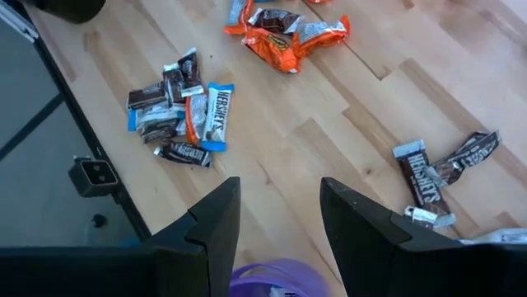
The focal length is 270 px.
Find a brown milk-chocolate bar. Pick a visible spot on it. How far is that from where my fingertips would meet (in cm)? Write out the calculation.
Where the fingertips would meet: pixel (287, 193), depth ~ 10.9 cm
Brown milk-chocolate bar: pixel (410, 156), depth ~ 28.8 cm
Forward = object depth - fingertip depth = 28.8 - 10.9 = 17.9 cm
Right of the fingertips ~ 15.0 cm
Down from the fingertips ~ -0.9 cm
Total distance = sqrt(forward**2 + right**2 + down**2) = sqrt(17.9**2 + 15.0**2 + (-0.9)**2) = 23.4 cm
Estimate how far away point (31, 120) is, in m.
1.622
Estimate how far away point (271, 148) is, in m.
0.341
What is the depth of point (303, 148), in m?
0.330
